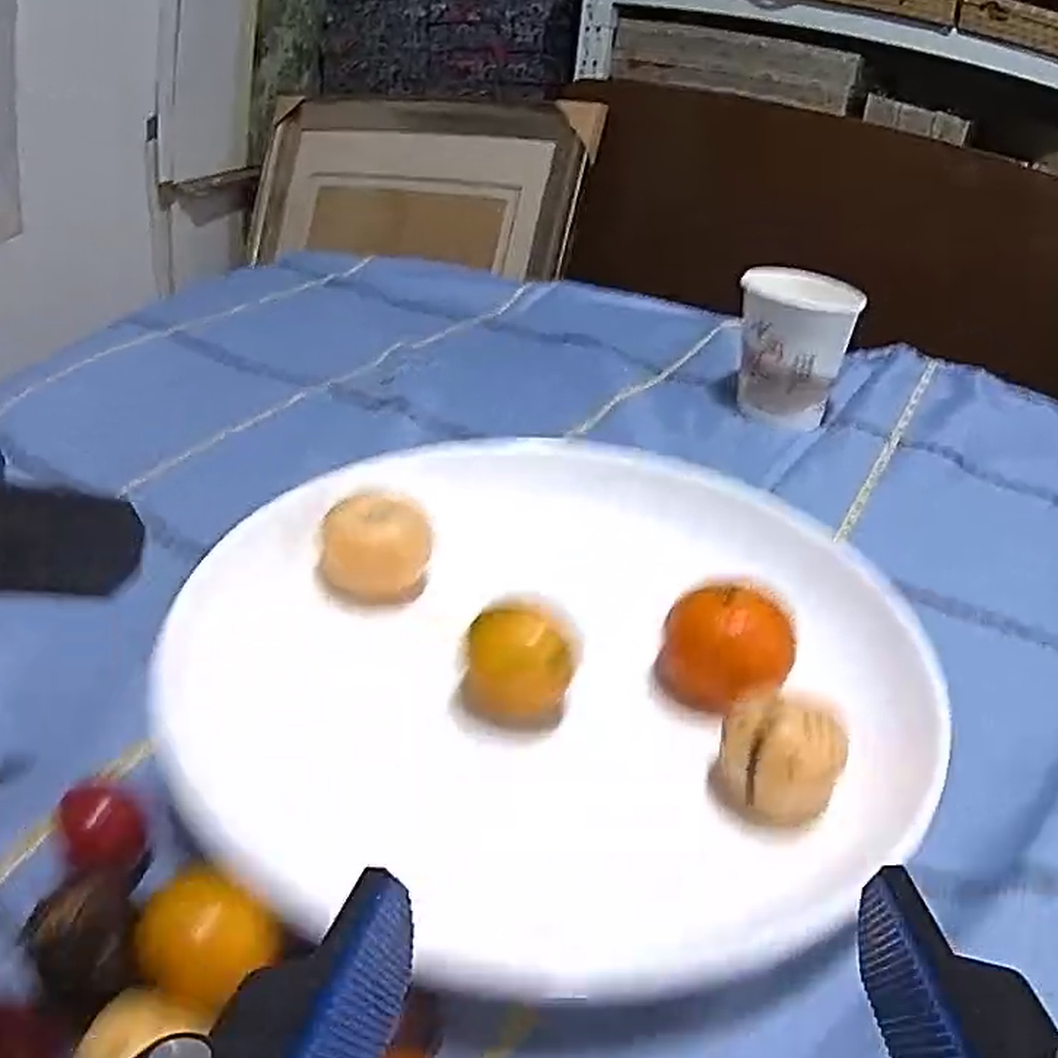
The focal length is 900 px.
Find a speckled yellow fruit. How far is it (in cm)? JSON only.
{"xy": [515, 645], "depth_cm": 28.0}
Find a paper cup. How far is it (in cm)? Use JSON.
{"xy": [798, 323], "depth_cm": 47.7}
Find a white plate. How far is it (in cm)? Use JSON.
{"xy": [572, 863], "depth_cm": 25.2}
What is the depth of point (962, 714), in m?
0.336
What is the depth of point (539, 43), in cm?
127.1
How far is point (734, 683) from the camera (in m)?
0.293
